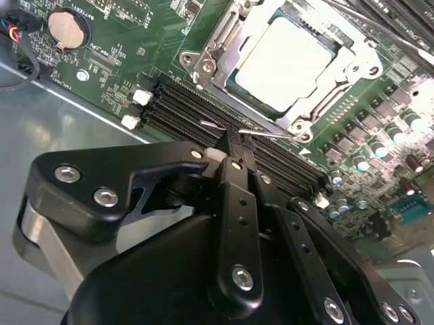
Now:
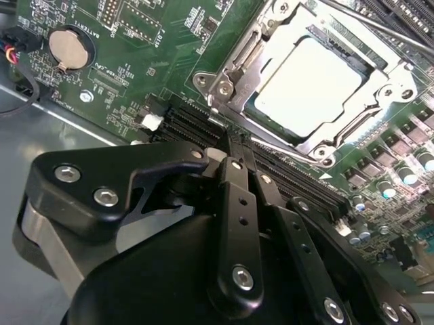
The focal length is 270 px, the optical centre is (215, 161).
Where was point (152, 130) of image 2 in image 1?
[143, 105]
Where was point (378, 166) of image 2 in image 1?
[352, 140]
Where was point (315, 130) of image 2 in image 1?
[292, 105]
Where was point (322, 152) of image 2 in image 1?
[299, 127]
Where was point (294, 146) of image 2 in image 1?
[274, 121]
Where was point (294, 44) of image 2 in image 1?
[268, 23]
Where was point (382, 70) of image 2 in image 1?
[349, 48]
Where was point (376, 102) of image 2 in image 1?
[345, 78]
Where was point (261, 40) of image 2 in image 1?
[239, 20]
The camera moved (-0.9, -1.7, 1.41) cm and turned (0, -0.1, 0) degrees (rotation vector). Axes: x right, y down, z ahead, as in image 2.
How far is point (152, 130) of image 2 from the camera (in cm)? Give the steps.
Same point in image 1: (143, 105)
Lens distortion: small
Without the rotation = (143, 105) rotated by (0, 0.1, 0) degrees = (144, 105)
Parallax in y = 105 - 130 = -25 px
Pixels from centre = 105 - 161 = -56 px
Depth = (focal length · move down - pixels from centre · move ahead) / parallax = (270 · (-1.7) - (-56) · 1.41) / (-25) = (-459 - (-78.96)) / (-25) = -380.04 / (-25) = 15.2 cm
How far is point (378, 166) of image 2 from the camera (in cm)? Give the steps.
Same point in image 1: (352, 140)
Lens distortion: small
Without the rotation = (352, 140) rotated by (0, 0.1, 0) degrees = (353, 140)
Parallax in y = 140 - 166 = -26 px
Pixels from centre = 140 - 161 = -21 px
Depth = (focal length · move down - pixels from centre · move ahead) / parallax = (270 · (-1.7) - (-21) · 1.41) / (-26) = (-459 - (-29.61)) / (-26) = -429.39 / (-26) = 16.5 cm
